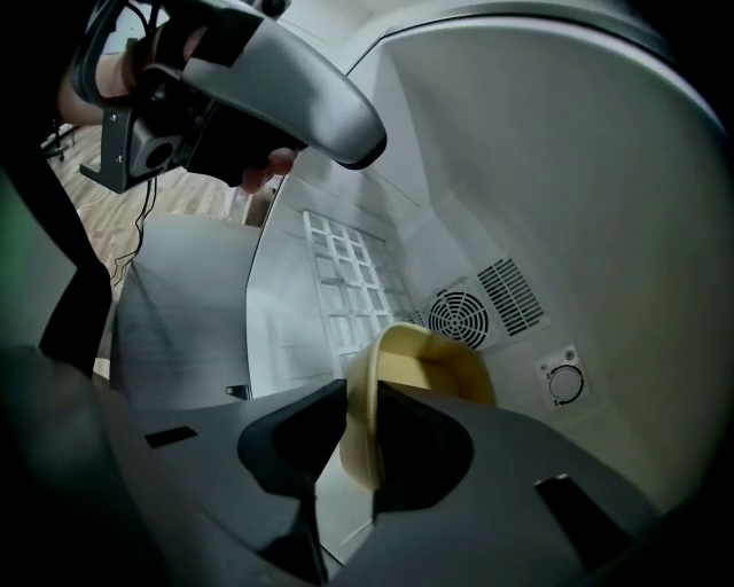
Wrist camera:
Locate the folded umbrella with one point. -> Not in view.
Which is closer to the camera if you compare the fan grille and the spot at pixel column 515, row 286? -> spot at pixel column 515, row 286
